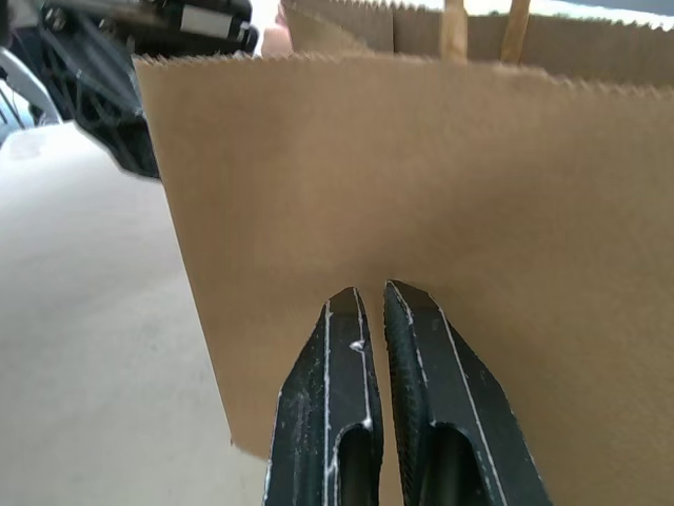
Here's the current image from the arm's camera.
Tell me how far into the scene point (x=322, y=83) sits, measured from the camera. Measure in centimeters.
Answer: 8.1
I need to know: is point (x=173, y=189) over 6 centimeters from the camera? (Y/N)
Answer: Y.
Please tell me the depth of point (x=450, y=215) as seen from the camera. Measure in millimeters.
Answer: 82
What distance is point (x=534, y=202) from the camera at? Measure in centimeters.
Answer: 7.4
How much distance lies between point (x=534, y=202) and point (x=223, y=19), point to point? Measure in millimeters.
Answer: 121
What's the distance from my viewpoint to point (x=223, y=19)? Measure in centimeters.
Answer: 13.9
